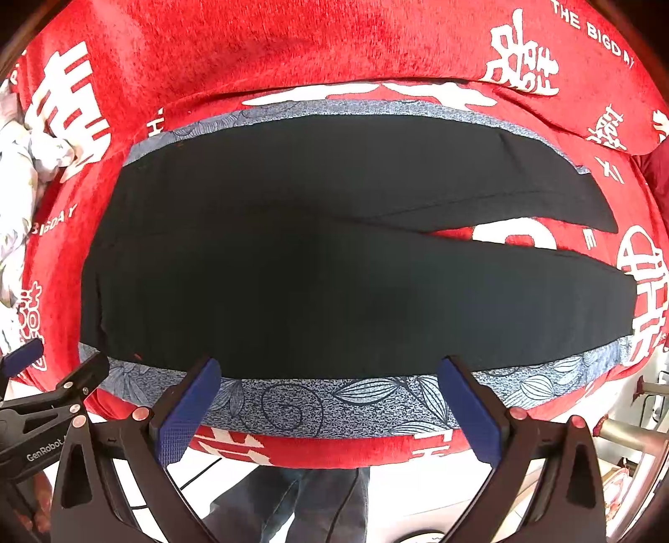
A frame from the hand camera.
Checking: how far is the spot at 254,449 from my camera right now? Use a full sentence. In this image, the depth of the spot at 254,449 is roughly 21.3 cm.
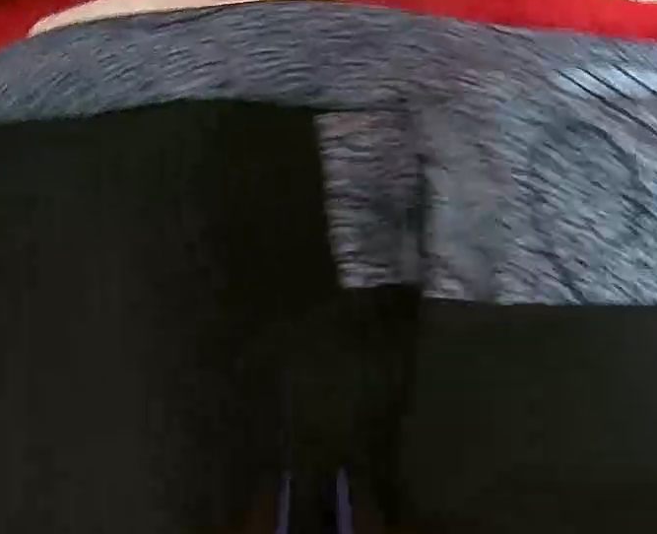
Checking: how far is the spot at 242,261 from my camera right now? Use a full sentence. In this image, the depth of the spot at 242,261 is roughly 15.6 cm.
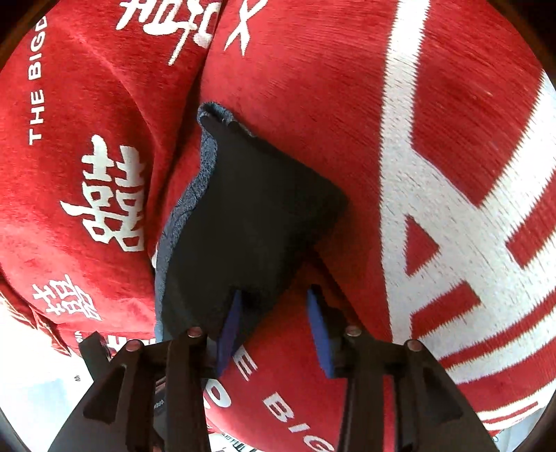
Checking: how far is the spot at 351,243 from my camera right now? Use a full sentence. In this image, the depth of the spot at 351,243 is roughly 9.5 cm.
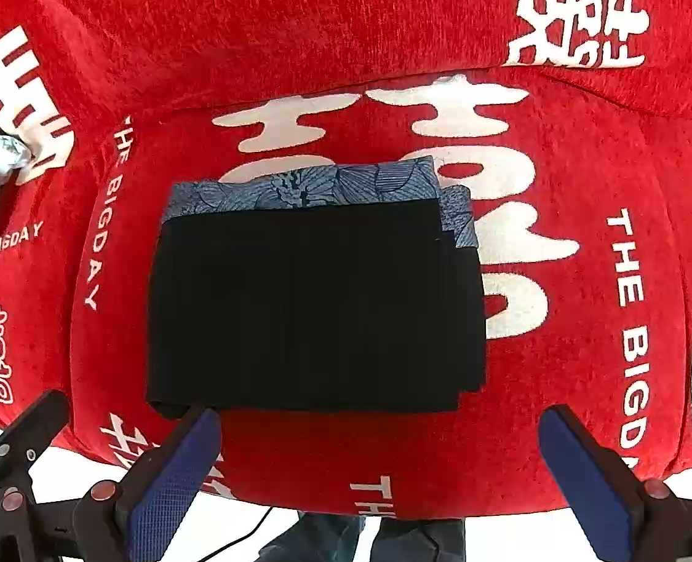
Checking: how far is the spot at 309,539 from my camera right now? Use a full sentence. In this image, the depth of the spot at 309,539 is roughly 49.1 cm.
